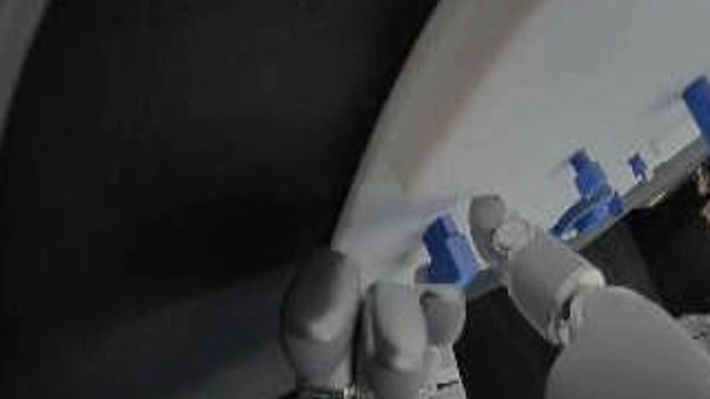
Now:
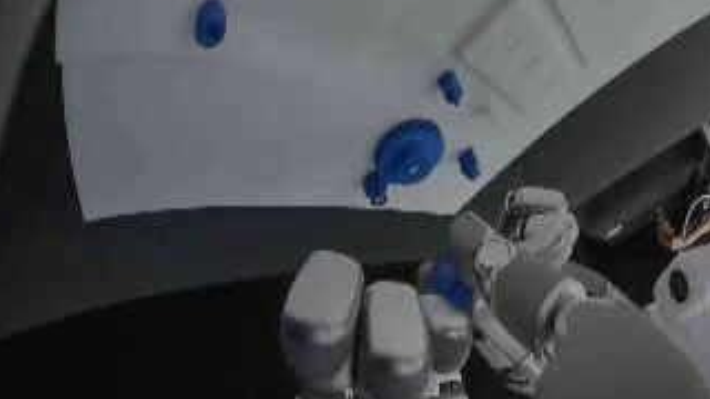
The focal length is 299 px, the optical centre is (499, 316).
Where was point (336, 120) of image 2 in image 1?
[558, 203]
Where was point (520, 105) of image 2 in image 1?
[661, 157]
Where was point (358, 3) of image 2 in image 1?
[635, 135]
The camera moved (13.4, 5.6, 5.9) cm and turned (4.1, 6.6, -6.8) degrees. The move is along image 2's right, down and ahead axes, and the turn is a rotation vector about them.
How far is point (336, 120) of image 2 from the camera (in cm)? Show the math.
In image 1: (558, 203)
Lens distortion: too large to triangulate
Depth: about 16.6 cm
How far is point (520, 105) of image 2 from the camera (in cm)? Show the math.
In image 1: (661, 157)
Lens distortion: too large to triangulate
Depth: about 24.5 cm
